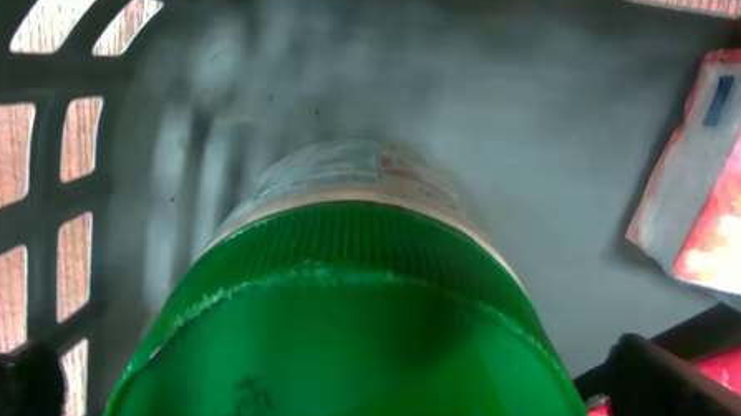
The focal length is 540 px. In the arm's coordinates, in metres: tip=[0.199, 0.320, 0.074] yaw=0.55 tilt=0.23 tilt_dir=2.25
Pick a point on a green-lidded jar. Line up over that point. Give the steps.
Green-lidded jar: at (343, 353)
Spot straight below the gripper: (342, 365)
Offset right in the picture: about 0.001 m
Offset up in the picture: about 0.017 m
Picture right, in the arm's axes = (cos(yaw), sin(yaw)) = (cos(0.55), sin(0.55)) = (0.853, 0.523)
Picture up, in the arm's axes = (-sin(yaw), cos(yaw)) = (-0.523, 0.853)
Move = offset right * picture right + offset up * picture up = 0.001 * (0.853, 0.523) + 0.017 * (-0.523, 0.853) = (-0.008, 0.015) m
Goal = tip + move = (0.199, 0.320) + (-0.008, 0.015) = (0.191, 0.335) m
Distance to move = sqrt((-0.008)^2 + 0.015^2) = 0.017 m
Already lined up (within 0.02 m)? 0.017 < 0.02, so yes
